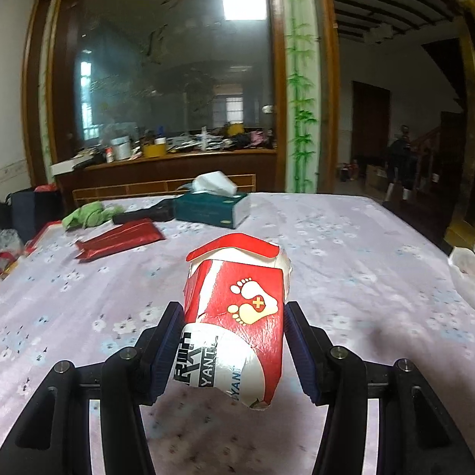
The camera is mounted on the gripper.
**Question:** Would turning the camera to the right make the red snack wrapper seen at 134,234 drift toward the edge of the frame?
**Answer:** yes

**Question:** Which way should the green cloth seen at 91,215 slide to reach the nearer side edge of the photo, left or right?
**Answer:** left

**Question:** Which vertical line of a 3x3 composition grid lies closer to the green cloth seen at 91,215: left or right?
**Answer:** left

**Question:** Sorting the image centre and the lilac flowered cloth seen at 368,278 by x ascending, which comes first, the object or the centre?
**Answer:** the centre

